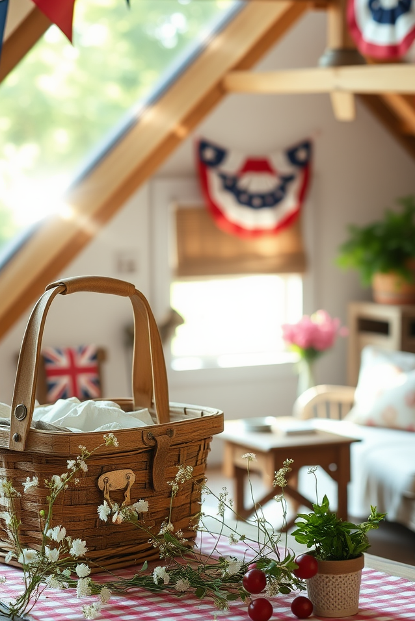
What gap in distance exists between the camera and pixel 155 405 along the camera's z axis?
2189mm

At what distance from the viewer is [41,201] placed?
19.1 ft

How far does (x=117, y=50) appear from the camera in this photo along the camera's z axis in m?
7.60

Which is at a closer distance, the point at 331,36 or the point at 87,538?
the point at 87,538

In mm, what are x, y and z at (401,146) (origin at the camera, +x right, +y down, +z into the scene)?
(1219, -1031, 7057)

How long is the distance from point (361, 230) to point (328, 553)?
4.90 m

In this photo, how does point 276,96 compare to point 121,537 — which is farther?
point 276,96

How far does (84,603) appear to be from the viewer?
1.74 m

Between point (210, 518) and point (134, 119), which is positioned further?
point (134, 119)

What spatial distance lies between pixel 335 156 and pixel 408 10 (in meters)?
2.48

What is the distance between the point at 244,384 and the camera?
21.9 feet

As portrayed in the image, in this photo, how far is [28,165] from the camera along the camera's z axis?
9135mm

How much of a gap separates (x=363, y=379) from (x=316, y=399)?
247mm

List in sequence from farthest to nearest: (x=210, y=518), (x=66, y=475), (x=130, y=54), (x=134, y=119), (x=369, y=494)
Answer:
(x=130, y=54) → (x=134, y=119) → (x=369, y=494) → (x=210, y=518) → (x=66, y=475)

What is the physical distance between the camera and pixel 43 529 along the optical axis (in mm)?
1831

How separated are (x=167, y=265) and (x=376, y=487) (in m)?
2.24

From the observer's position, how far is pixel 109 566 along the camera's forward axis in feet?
6.15

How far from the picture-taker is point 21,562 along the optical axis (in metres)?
1.88

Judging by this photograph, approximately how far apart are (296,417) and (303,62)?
2.36 m

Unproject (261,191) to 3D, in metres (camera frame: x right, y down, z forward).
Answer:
(0.32, -0.69, 6.54)

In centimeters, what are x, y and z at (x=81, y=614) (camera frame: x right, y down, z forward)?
(-19, 46, 169)

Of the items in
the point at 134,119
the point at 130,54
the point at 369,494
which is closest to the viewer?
the point at 369,494

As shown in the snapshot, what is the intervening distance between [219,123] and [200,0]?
79cm
